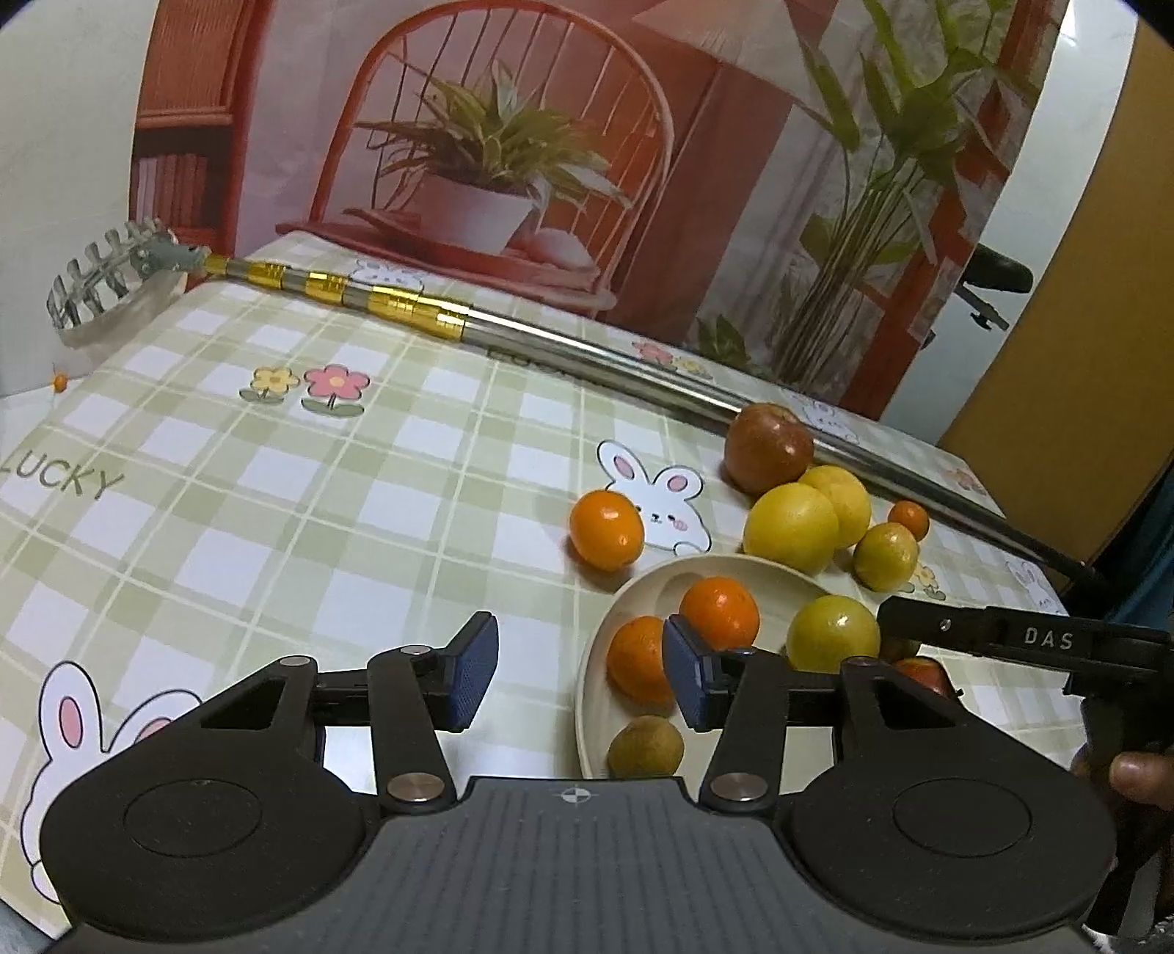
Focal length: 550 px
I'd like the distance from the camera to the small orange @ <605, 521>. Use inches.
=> 9.9in
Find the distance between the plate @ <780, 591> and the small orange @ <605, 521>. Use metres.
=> 0.102m
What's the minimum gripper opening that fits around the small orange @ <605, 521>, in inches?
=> 1.3in
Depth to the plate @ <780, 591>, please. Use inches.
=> 10.6in
